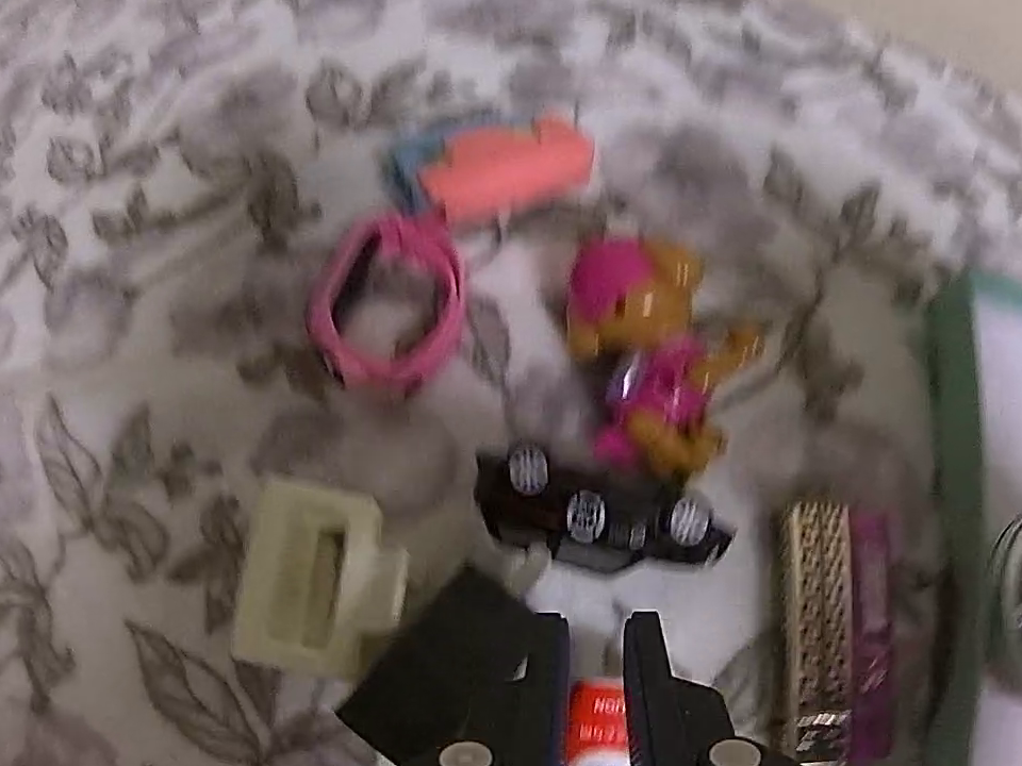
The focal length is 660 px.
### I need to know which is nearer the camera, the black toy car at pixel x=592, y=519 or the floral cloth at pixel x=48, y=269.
black toy car

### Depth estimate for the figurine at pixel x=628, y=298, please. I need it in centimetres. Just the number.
18.7

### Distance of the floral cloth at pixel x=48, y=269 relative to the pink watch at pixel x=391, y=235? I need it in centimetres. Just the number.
17.0

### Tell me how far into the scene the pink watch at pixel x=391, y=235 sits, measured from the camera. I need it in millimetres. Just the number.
212

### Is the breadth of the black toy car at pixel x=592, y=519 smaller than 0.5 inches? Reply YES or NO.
NO.

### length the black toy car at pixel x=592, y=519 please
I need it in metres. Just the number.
0.068

